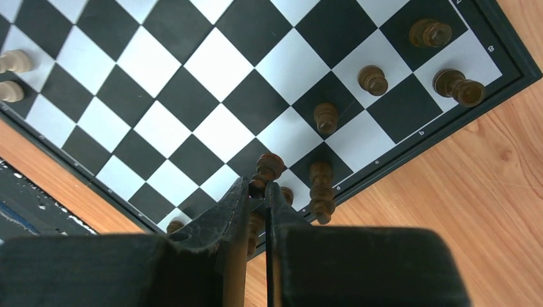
What distance separates the spot at [76, 125] from the spot at [173, 101] (millimetres)?
=> 95 mm.
quick q: the spot at [216, 221] under 38 mm from the cam? Return a boolean.
=> False
Camera-to-spot at [76, 125] range (millimetres)?
=> 227 mm.
